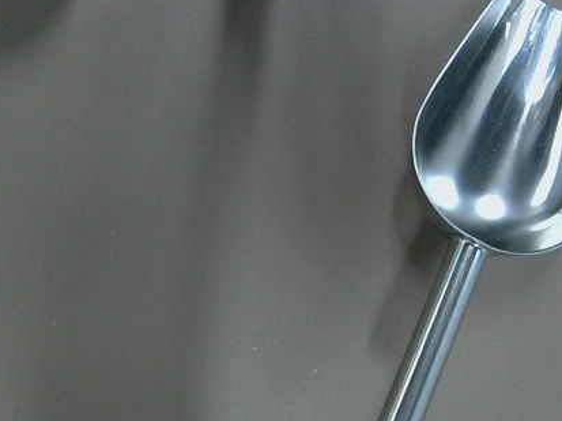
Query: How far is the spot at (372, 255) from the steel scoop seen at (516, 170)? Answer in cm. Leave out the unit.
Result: 8.5
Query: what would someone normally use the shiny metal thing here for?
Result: it's normally used for scooping up loose stuff like ice, flour or grains.
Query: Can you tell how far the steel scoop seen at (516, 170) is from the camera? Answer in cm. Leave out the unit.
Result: 30.5
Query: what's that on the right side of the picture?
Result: it's a shiny metal scoop with a long handle.
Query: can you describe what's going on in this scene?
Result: a shiny metal scoop is lying on a plain grey-brown surface, with its handle pointing toward the bottom of the view. bright light reflects off the metal, and there are dark blurry shapes or shadows along the top edge. the rest of the surface looks empty apart from a few tiny specks.
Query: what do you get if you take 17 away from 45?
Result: you get 28
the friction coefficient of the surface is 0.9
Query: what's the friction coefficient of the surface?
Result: it's 0.9
